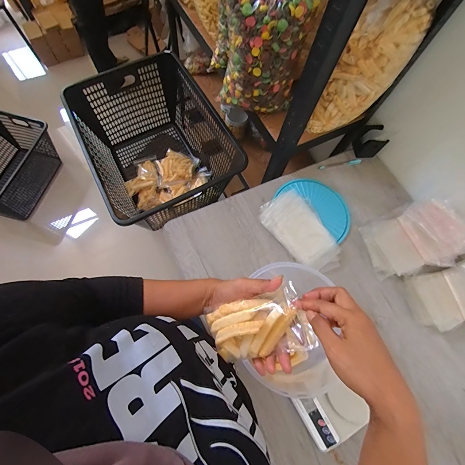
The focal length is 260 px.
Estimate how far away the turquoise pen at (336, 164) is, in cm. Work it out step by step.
Opposite edges: (318, 169), (362, 160)
True span parallel to the image plane: about 13.3 cm
Span in the image = sqrt((362 - 318)^2 + (169 - 160)^2) = 45 px
Depth = focal length * true span / span in the image = 260 * 13.3 / 45 = 76.8 cm
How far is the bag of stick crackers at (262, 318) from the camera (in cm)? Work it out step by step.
Opposite edges: (217, 349), (307, 318)
True span parallel to the image plane: about 13.4 cm
Span in the image = sqrt((307 - 217)^2 + (349 - 318)^2) = 95 px
Depth = focal length * true span / span in the image = 260 * 13.4 / 95 = 36.7 cm
